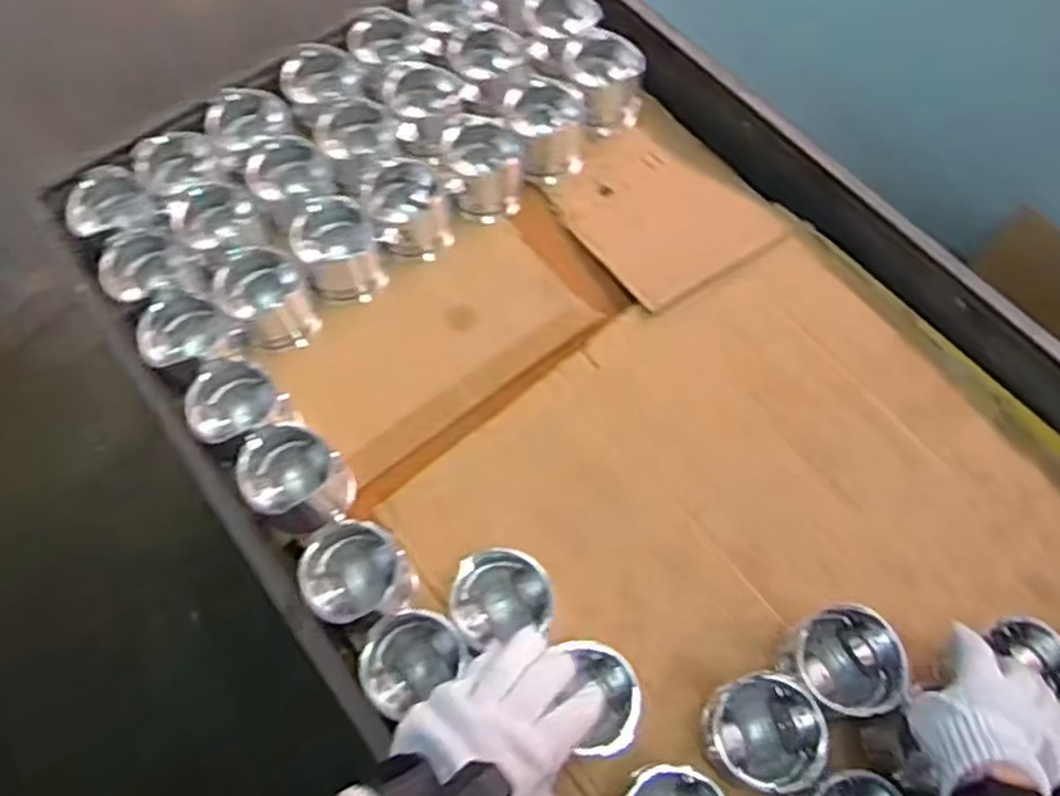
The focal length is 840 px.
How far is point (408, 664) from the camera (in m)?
0.706
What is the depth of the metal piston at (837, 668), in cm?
72.2
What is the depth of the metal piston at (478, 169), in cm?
97.6
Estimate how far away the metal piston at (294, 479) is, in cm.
81.2
